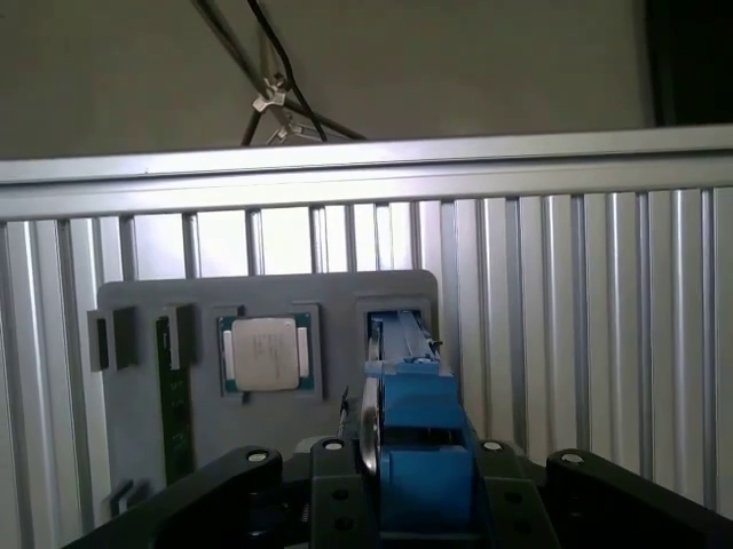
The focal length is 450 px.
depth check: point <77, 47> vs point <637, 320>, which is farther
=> point <77, 47>
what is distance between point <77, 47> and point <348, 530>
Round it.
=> Around 133cm.
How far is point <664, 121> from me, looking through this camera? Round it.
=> Roughly 102cm from the viewpoint.
